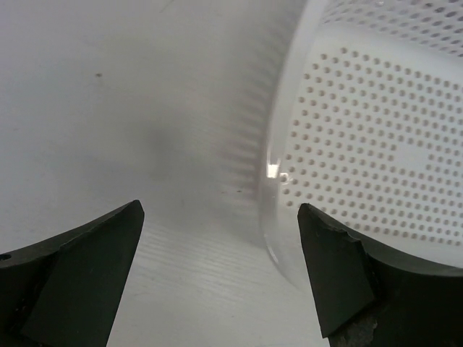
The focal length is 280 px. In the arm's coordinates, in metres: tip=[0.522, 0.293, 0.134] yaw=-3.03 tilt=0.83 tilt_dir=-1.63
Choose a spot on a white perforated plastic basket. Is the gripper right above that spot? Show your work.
White perforated plastic basket: pixel (376, 130)
Going straight down, the gripper lands at: (202, 187)
Offset right in the image: about 0.173 m
Offset up in the image: about 0.055 m
Image right, in the arm's axes = (cos(yaw), sin(yaw)) = (cos(-3.03), sin(-3.03)) = (-0.994, -0.111)
Image up, in the arm's axes = (-sin(yaw), cos(yaw)) = (0.111, -0.994)
Move = offset right * image right + offset up * image up = 0.173 * (-0.994, -0.111) + 0.055 * (0.111, -0.994) = (-0.166, -0.074) m
New position = tip + move = (0.522, 0.293) + (-0.166, -0.074) = (0.356, 0.219) m
Length of the move = sqrt((-0.166)^2 + (-0.074)^2) = 0.182 m
Lined up (within 0.02 m)? 0.182 >= 0.02, so no
